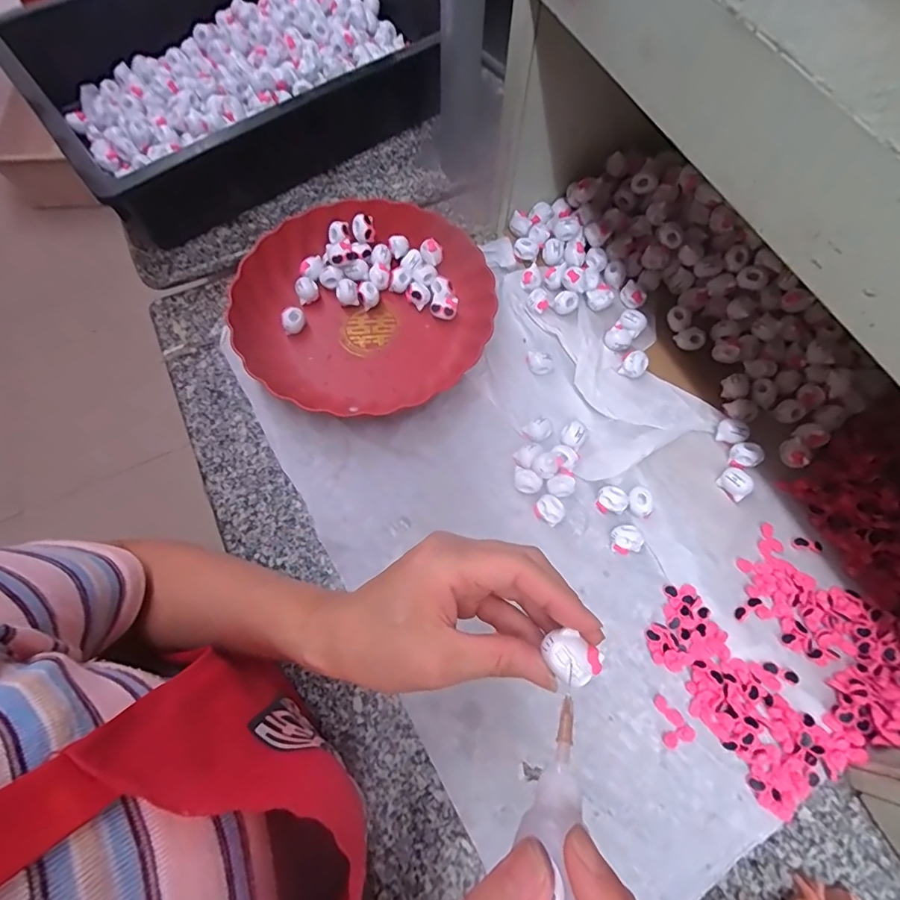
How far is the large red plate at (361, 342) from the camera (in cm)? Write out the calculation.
Edges: (228, 308), (497, 308)
Physical span ≈ 26.7 cm
Apparent span = 497 - 228 = 269 px
Focal length ≈ 470 px
Distance = focal length * physical span / apparent span = 470 * 26.7 / 269 = 46.7 cm
